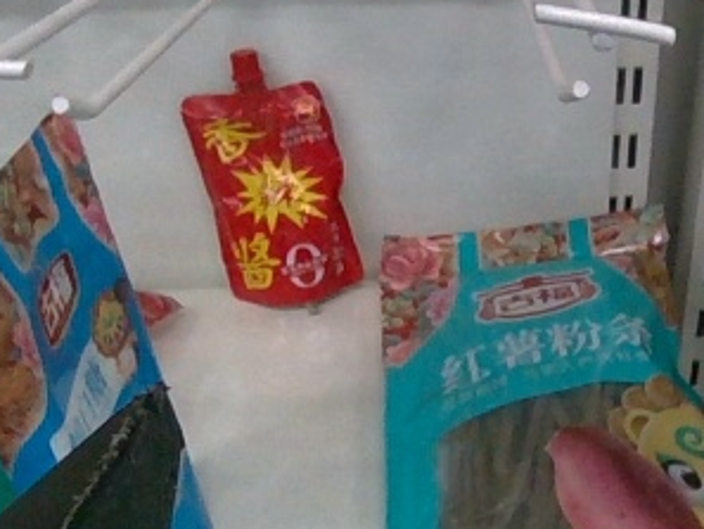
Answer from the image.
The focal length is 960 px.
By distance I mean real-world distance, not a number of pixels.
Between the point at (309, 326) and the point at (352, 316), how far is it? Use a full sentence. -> Between the point at (352, 316) and the point at (309, 326), the distance is 0.030 m.
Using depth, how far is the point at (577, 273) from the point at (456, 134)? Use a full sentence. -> The actual distance between the point at (577, 273) and the point at (456, 134) is close to 0.127 m.
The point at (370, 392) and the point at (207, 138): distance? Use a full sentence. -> The estimated distance from the point at (207, 138) to the point at (370, 392) is 0.199 m.
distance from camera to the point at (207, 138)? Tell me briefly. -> The depth of the point at (207, 138) is 0.642 m.
